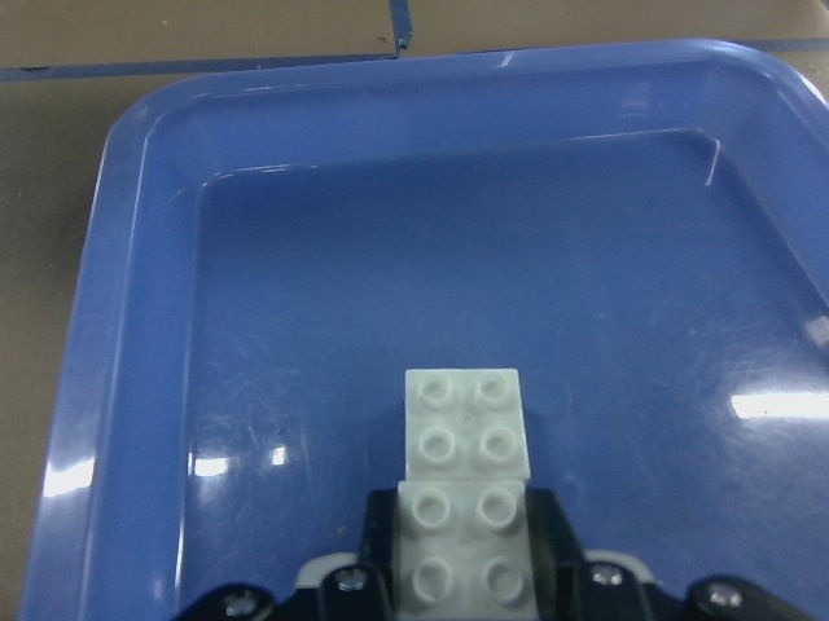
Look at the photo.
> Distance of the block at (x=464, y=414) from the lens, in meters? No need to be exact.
The camera is 0.16 meters from the block at (x=464, y=414).
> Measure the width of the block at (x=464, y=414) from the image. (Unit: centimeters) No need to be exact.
roughly 3 centimeters
